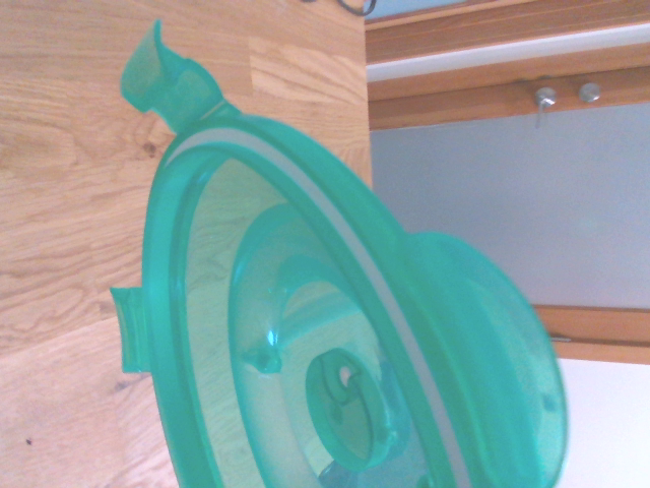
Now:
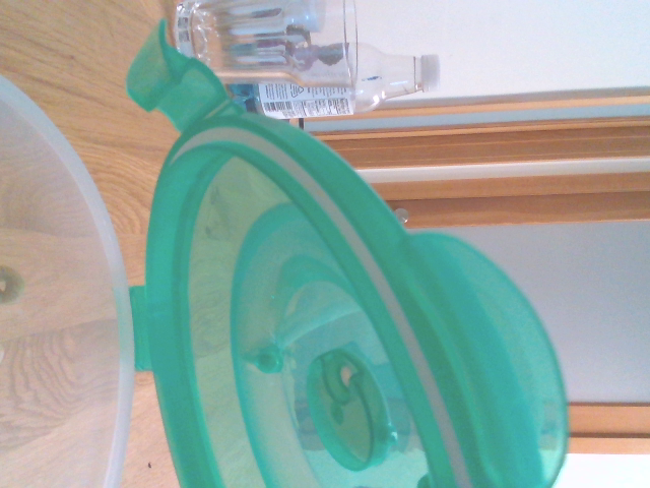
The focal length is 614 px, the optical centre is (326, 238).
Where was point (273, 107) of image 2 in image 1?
out of view
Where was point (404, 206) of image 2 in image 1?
[595, 80]
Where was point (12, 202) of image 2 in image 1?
out of view
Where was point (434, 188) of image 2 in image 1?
[632, 54]
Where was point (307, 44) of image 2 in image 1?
out of view
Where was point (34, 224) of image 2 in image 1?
out of view
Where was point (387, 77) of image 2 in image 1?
out of view
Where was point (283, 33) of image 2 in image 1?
out of view
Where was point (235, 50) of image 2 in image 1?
out of view
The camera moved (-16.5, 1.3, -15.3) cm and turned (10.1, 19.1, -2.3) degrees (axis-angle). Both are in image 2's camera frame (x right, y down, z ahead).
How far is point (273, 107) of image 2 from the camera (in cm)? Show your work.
In image 1: out of view, so can't triangulate
Estimated depth ≈ 62.0 cm
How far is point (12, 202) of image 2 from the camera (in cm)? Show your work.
In image 1: out of view, so can't triangulate
Estimated depth ≈ 29.3 cm
